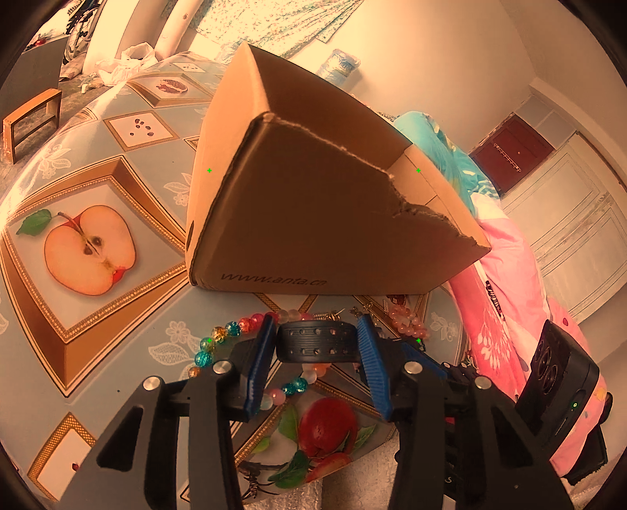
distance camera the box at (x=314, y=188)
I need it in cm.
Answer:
8.7
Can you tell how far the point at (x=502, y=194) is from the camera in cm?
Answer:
209.2
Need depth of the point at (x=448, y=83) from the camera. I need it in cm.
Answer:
165.2
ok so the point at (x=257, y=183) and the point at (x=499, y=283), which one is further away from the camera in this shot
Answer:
point at (x=499, y=283)
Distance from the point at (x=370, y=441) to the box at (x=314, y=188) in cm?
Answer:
17.7
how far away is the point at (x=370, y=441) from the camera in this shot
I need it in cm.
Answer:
14.3
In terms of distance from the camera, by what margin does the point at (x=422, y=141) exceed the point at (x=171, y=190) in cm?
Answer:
33.2
